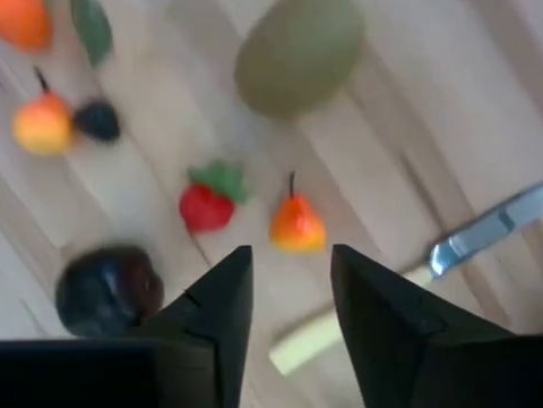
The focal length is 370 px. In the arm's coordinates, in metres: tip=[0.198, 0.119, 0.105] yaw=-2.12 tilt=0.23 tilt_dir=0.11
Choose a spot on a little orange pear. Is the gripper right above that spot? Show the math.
Little orange pear: pixel (298, 236)
Spot straight below the gripper: (310, 202)
Error right in the picture ≈ -0.005 m
Error up in the picture ≈ -0.016 m
Picture right, in the arm's axes = (cos(yaw), sin(yaw)) = (cos(-2.12), sin(-2.12)) = (-0.522, -0.853)
Picture up, in the arm's axes = (-sin(yaw), cos(yaw)) = (0.853, -0.522)
Move = error right * picture right + error up * picture up = -0.005 * (-0.522, -0.853) + (-0.016) * (0.853, -0.522) = (-0.011, 0.013) m
Target = tip + move = (0.198, 0.119) + (-0.011, 0.013) = (0.187, 0.132) m
Distance to move = sqrt((-0.011)^2 + 0.013^2) = 0.017 m
Lined up (within 0.02 m)? 0.017 < 0.02, so yes
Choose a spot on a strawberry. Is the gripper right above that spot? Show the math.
Strawberry: pixel (210, 197)
Spot straight below the gripper: (310, 202)
Error right in the picture ≈ -0.054 m
Error up in the picture ≈ 0.004 m
Picture right, in the arm's axes = (cos(yaw), sin(yaw)) = (cos(-2.12), sin(-2.12)) = (-0.522, -0.853)
Picture up, in the arm's axes = (-sin(yaw), cos(yaw)) = (0.853, -0.522)
Move = error right * picture right + error up * picture up = -0.054 * (-0.522, -0.853) + 0.004 * (0.853, -0.522) = (0.032, 0.044) m
Target = tip + move = (0.198, 0.119) + (0.032, 0.044) = (0.230, 0.163) m
Distance to move = sqrt(0.032^2 + 0.044^2) = 0.054 m
Lined up (within 0.02 m)? 0.054 >= 0.02, so no
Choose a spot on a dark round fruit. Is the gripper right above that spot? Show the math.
Dark round fruit: pixel (110, 289)
Spot straight below the gripper: (310, 202)
Error right in the picture ≈ -0.102 m
Error up in the picture ≈ -0.042 m
Picture right, in the arm's axes = (cos(yaw), sin(yaw)) = (cos(-2.12), sin(-2.12)) = (-0.522, -0.853)
Picture up, in the arm's axes = (-sin(yaw), cos(yaw)) = (0.853, -0.522)
Move = error right * picture right + error up * picture up = -0.102 * (-0.522, -0.853) + (-0.042) * (0.853, -0.522) = (0.017, 0.109) m
Target = tip + move = (0.198, 0.119) + (0.017, 0.109) = (0.215, 0.228) m
Distance to move = sqrt(0.017^2 + 0.109^2) = 0.110 m
Lined up (within 0.02 m)? 0.110 >= 0.02, so no
